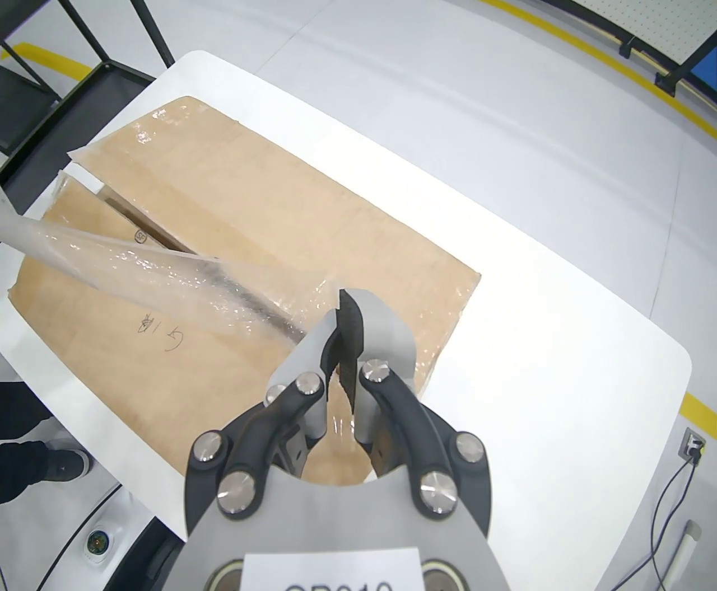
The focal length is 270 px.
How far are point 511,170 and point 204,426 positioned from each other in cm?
137.6

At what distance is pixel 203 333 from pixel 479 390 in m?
0.323

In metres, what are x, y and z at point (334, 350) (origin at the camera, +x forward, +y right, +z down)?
(0.105, -0.007, 0.023)

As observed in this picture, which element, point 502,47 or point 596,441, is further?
point 502,47

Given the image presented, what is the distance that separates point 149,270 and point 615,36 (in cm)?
237.1

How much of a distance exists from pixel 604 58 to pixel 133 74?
7.290 ft

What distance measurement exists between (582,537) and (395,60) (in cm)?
171.5

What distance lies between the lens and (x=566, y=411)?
13.29 inches

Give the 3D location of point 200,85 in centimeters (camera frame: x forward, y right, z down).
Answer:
(45.1, -26.9, -36.2)

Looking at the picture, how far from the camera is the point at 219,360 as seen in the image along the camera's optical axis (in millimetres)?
181

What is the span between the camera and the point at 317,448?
0.167 m

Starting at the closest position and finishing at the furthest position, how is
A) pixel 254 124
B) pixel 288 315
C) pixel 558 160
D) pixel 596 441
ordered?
pixel 288 315 → pixel 596 441 → pixel 254 124 → pixel 558 160

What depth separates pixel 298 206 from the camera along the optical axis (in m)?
0.211

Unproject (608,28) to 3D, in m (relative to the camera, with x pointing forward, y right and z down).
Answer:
(1.252, 1.397, -1.448)

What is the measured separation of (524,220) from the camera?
107.9 centimetres

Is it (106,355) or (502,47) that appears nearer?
(106,355)

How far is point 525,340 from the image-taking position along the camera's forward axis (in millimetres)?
356

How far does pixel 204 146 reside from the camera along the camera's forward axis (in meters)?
0.221

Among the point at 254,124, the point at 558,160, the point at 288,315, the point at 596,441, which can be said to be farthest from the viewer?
the point at 558,160

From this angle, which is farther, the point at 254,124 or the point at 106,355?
the point at 254,124

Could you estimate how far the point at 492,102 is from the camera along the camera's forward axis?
3.985ft

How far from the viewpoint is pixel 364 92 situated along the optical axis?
119.8cm

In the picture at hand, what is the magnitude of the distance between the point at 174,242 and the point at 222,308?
6.3 cm
